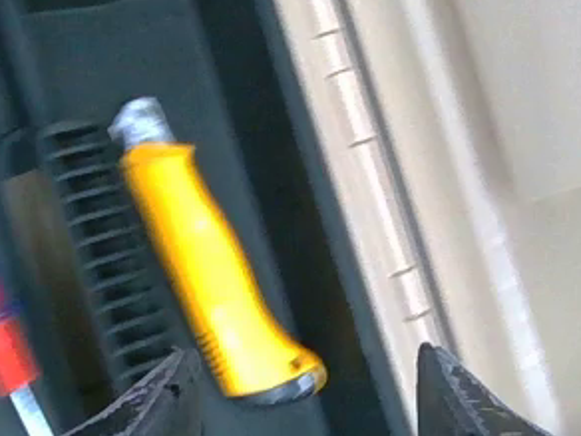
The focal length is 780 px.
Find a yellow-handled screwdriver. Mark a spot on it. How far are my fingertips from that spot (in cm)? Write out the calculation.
Where the fingertips would meet: at (307, 374), depth ≈ 14.9 cm
Yellow-handled screwdriver: at (259, 367), depth ≈ 33.0 cm
Forward = object depth - fingertip depth = 33.0 - 14.9 = 18.1 cm
Right of the fingertips ≈ -2.3 cm
Down from the fingertips ≈ 2.1 cm
Total distance = √(forward² + right² + down²) = √(18.1² + (-2.3)² + 2.1²) = 18.4 cm
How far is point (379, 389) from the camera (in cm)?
33.3
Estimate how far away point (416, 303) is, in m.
0.336
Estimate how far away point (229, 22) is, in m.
0.340
